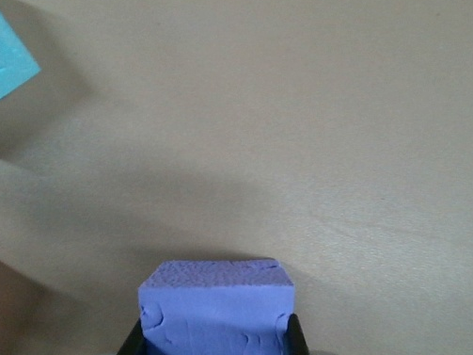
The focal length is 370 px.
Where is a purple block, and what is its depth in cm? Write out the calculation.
Pixel: (214, 316)
Edge pixels: (148, 343), (282, 340)
Apparent size = √((282 - 148)² + (343 - 340)²) = 134 px
Actual size ≈ 5.1 cm
Distance from the camera = focal length · actual size / apparent size = 370 · 5.1 / 134 = 14.1 cm
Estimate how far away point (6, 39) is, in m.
0.17
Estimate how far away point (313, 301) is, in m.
0.20
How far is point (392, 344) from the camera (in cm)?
19.7
